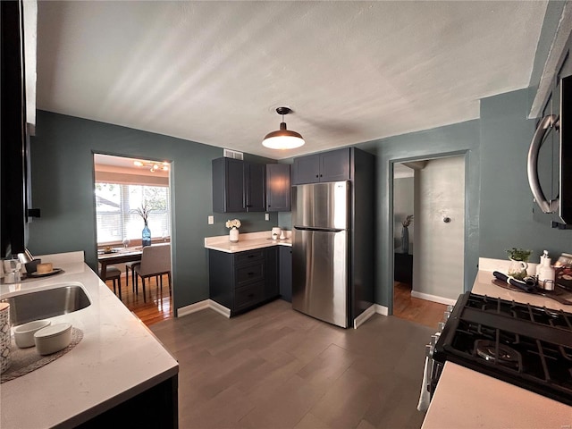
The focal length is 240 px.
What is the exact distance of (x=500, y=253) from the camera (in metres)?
1.91

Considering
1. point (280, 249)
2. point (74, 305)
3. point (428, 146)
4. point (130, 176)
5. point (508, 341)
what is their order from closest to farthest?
1. point (508, 341)
2. point (74, 305)
3. point (428, 146)
4. point (280, 249)
5. point (130, 176)

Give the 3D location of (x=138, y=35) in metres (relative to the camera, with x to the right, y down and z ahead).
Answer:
(-0.77, -0.94, 1.27)

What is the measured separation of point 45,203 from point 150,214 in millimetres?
3321

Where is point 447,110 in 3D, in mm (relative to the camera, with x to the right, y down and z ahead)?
(1491, -963, 2254)

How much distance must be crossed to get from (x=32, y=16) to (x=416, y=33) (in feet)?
5.64

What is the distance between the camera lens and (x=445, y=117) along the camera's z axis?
2.43 m

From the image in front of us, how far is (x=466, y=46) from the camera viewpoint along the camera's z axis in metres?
1.36

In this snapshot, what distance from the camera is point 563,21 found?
0.92 metres

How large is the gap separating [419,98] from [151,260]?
155 inches

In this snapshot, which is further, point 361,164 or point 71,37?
point 361,164

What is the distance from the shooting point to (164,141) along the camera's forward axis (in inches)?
118

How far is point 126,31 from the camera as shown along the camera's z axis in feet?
4.09

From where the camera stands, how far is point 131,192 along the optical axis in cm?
523

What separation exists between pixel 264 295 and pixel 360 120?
8.33 ft

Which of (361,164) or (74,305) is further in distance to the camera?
(361,164)

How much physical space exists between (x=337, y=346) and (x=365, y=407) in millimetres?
751

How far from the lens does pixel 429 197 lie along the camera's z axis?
12.0 ft

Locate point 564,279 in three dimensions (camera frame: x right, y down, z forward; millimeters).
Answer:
(1716, 399, 1503)

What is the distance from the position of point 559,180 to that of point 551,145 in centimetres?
23

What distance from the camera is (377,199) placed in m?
3.16

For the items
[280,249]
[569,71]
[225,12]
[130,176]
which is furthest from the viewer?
[130,176]

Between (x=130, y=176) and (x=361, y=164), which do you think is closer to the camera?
(x=361, y=164)
